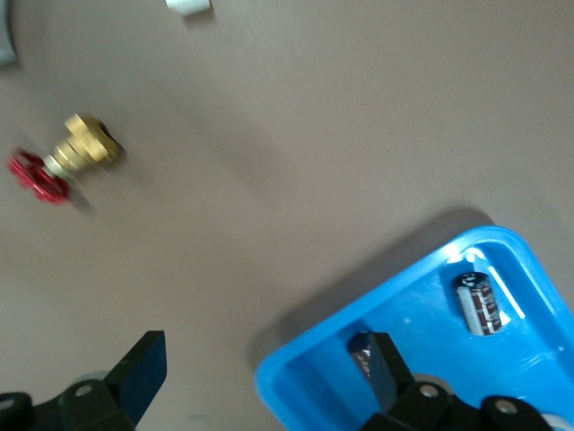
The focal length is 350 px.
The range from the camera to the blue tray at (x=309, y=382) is 34 centimetres.
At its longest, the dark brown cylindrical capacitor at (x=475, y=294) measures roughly 5 centimetres.
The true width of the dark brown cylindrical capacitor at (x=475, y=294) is 3 centimetres.
